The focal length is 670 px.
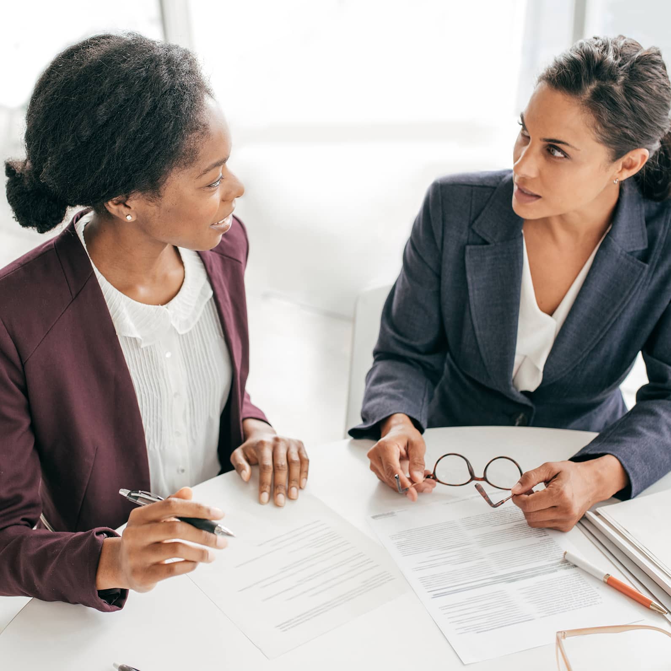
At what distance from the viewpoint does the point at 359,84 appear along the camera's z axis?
2.96m

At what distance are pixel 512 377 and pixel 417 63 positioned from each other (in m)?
1.79

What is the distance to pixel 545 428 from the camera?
51.8 inches

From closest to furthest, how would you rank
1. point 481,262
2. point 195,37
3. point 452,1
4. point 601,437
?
point 601,437
point 481,262
point 452,1
point 195,37

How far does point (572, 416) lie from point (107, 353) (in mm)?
989

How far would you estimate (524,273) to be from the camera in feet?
4.61

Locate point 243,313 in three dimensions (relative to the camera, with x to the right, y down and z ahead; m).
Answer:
(-0.18, -0.04, 1.35)

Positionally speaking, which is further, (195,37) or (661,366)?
(195,37)

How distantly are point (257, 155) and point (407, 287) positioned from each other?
6.87 ft

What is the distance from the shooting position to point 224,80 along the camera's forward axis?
345cm

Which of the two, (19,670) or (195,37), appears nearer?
(19,670)

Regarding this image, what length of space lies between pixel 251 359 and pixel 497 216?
1926 mm

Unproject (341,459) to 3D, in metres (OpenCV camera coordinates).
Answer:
(0.01, 0.21, 1.16)

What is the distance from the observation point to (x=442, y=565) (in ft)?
2.98

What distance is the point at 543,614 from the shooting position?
0.83 metres

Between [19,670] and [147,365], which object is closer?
[19,670]

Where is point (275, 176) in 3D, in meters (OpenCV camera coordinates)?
(-0.29, -0.76, 3.23)

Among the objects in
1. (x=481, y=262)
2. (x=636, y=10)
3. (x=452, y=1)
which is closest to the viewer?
(x=481, y=262)

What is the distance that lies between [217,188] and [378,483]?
549 millimetres

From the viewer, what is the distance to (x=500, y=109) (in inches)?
102

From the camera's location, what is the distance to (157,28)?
359 centimetres

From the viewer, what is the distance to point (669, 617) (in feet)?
2.73

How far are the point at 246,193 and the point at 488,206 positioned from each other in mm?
2066
